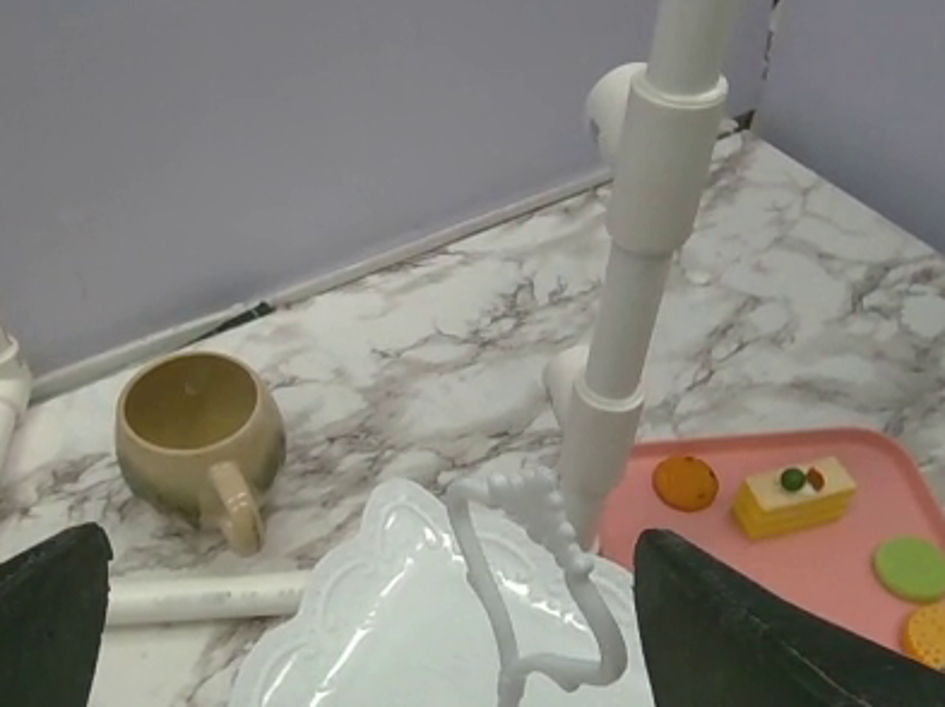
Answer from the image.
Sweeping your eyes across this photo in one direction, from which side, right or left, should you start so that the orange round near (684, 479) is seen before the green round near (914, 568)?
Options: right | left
left

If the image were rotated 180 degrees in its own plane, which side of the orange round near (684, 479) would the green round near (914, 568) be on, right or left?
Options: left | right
left

